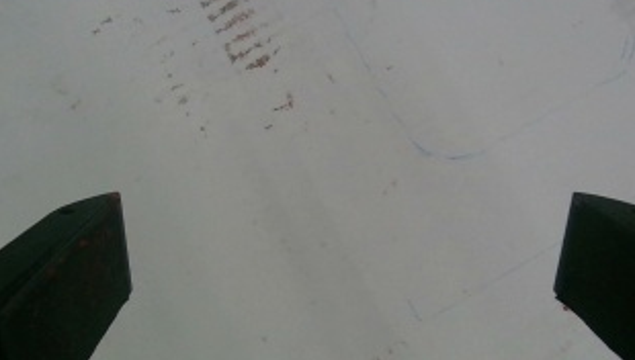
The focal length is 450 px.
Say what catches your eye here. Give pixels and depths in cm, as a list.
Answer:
- white sheet [326,142]: 28.2 cm

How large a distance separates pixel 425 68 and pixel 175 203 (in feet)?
0.598

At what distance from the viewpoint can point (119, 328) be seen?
9.95 inches

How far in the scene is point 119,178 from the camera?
269 millimetres

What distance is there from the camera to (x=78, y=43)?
0.283 meters

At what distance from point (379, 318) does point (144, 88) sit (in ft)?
0.669

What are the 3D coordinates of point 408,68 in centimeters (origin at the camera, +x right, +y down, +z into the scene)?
(6.0, -7.3, 29.5)

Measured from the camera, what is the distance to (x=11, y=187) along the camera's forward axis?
0.865 feet

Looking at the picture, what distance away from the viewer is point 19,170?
266mm

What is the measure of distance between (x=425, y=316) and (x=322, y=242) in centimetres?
7.4

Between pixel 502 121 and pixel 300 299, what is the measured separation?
17.2cm

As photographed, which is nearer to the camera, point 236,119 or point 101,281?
point 101,281

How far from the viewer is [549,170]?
0.288 metres

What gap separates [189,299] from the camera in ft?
0.848

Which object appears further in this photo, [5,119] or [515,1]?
[515,1]

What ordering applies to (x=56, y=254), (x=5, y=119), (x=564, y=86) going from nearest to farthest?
(x=56, y=254) < (x=5, y=119) < (x=564, y=86)

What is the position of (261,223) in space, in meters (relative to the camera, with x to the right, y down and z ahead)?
(-0.034, 0.027, 0.270)

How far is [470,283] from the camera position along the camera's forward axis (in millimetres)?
271
